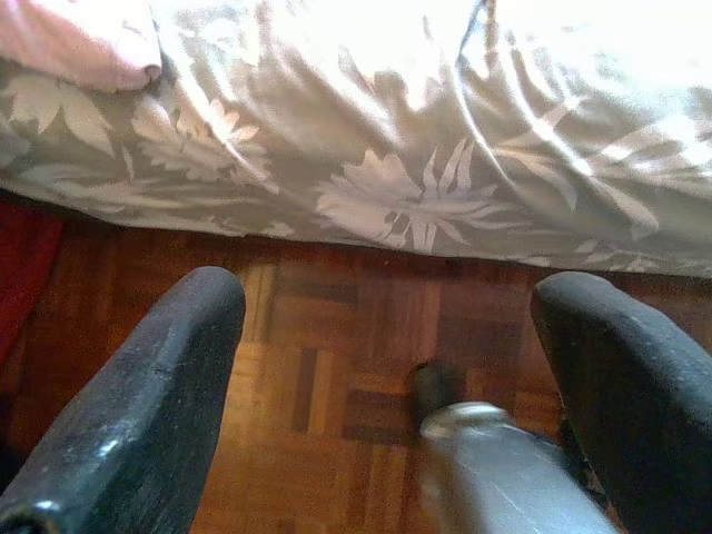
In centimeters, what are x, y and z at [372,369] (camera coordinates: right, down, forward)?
(2.4, 15.4, 67.5)

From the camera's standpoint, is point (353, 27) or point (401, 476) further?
point (401, 476)

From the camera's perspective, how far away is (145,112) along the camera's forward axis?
0.309 m

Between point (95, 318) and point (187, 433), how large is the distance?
2.405 feet

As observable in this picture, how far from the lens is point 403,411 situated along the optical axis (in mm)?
670

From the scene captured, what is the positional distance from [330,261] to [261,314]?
0.132 metres

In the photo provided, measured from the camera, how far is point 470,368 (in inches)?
26.34

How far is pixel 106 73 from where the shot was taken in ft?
0.912

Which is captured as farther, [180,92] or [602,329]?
[180,92]

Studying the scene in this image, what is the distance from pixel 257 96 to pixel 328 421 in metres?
0.512

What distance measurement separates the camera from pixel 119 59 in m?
0.265

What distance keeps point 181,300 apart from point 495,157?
0.855 ft

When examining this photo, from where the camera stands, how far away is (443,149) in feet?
0.976

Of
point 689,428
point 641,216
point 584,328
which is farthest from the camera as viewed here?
point 641,216

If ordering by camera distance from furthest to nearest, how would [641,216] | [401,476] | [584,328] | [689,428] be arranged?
[401,476]
[641,216]
[584,328]
[689,428]

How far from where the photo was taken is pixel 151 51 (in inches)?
10.72

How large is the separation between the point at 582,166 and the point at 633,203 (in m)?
0.058

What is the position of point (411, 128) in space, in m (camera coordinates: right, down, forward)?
(0.036, -0.090, 0.288)

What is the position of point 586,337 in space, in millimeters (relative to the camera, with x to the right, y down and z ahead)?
(42, 13, 80)

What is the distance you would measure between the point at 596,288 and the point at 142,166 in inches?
15.23

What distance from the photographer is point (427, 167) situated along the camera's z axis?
31.5 centimetres

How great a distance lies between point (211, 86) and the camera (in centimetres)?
29.0

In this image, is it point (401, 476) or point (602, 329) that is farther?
point (401, 476)
